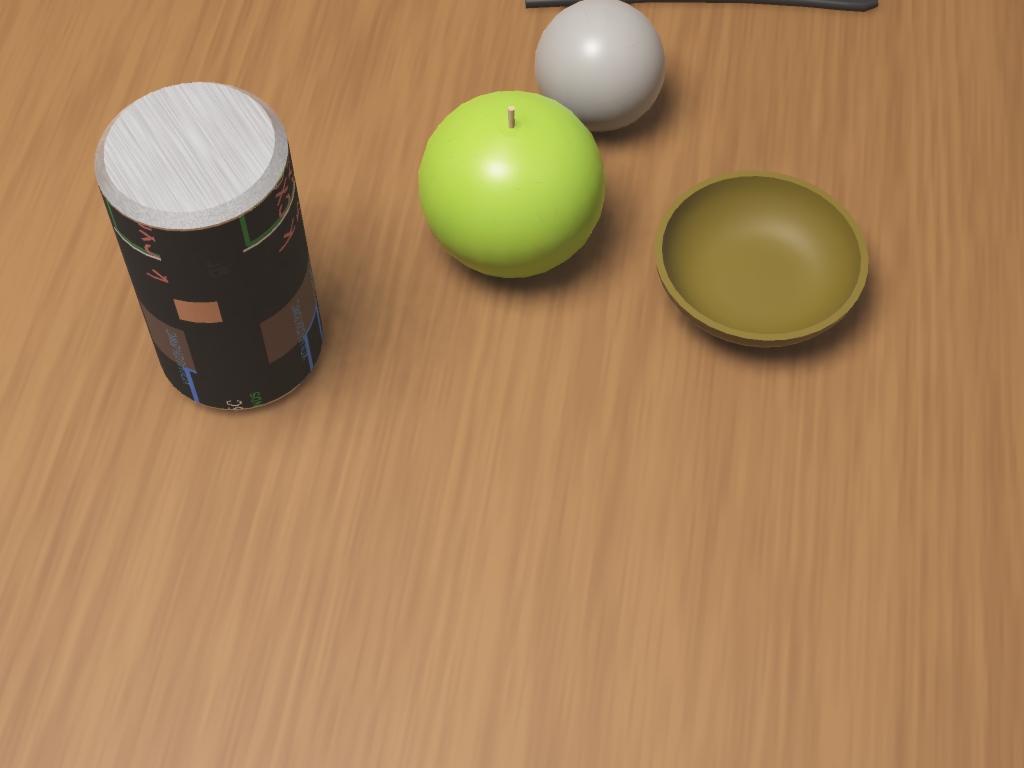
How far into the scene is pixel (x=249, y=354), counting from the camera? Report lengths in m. 0.588m
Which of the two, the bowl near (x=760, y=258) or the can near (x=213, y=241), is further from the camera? The bowl
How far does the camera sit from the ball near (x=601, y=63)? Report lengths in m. 0.655m
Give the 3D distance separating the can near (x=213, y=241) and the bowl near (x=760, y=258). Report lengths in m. 0.240m
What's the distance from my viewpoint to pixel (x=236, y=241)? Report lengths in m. 0.534m
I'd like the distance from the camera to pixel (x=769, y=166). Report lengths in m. 0.689m
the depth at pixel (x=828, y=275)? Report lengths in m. 0.648m
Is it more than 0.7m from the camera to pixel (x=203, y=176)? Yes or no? No
